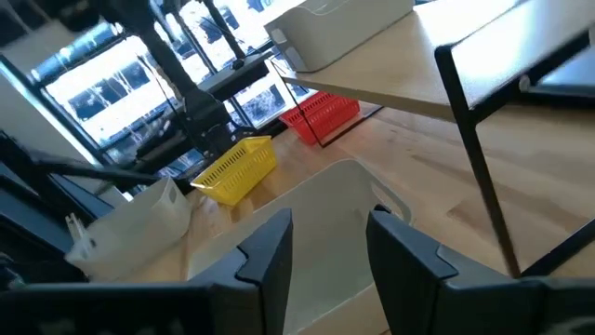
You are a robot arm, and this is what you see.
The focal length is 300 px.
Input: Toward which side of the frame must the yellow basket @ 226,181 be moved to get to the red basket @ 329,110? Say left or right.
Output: right
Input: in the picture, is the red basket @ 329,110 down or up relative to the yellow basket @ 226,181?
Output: up
